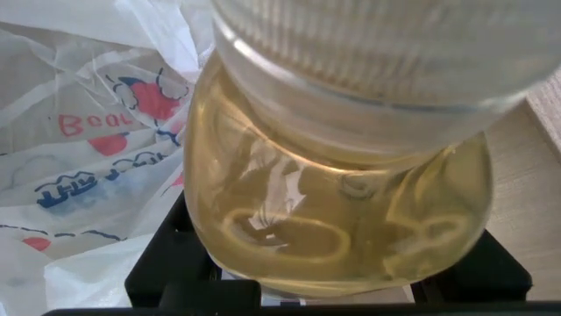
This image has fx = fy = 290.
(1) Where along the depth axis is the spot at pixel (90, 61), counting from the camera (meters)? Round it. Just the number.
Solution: 0.24
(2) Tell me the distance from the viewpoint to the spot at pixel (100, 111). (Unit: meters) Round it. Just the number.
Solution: 0.24
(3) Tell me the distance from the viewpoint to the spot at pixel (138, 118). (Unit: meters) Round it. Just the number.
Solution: 0.25
